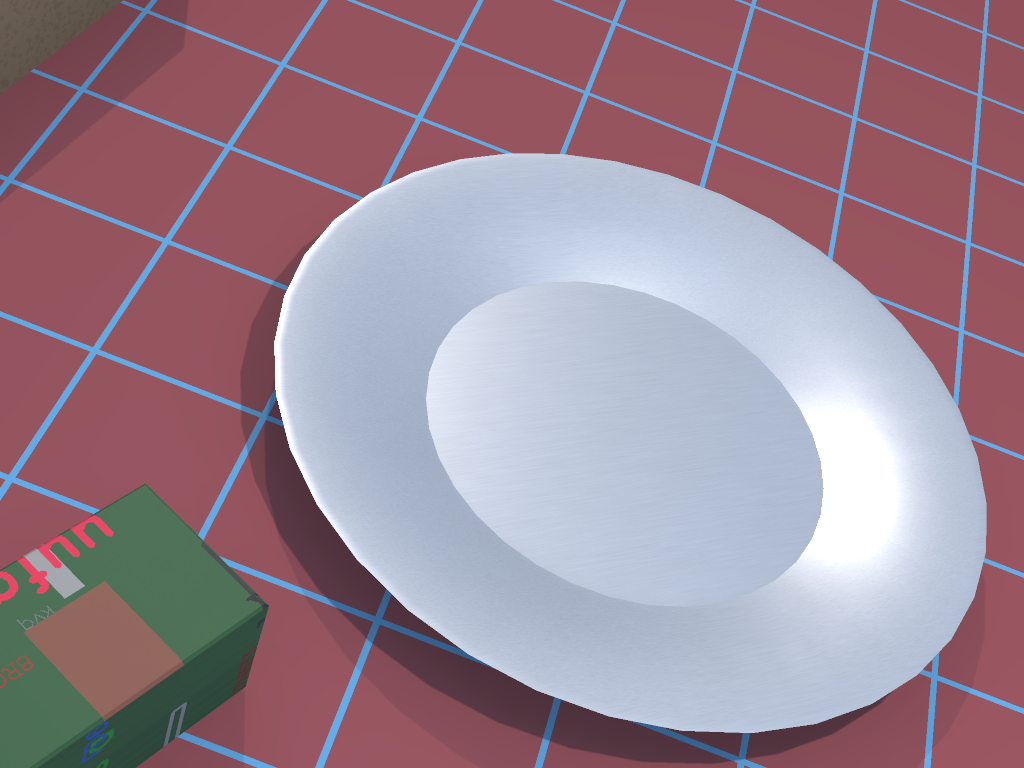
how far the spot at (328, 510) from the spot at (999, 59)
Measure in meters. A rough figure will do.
0.42 m
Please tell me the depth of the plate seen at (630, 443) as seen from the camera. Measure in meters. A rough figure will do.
0.49 m
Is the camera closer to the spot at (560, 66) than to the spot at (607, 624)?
no
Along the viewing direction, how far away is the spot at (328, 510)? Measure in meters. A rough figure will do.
0.42 m
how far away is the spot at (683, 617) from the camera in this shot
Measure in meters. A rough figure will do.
0.45 m
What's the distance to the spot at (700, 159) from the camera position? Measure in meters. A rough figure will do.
0.60 m
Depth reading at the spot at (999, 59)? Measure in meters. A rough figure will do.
0.71 m
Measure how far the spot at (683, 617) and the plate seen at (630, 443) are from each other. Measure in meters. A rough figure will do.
0.06 m
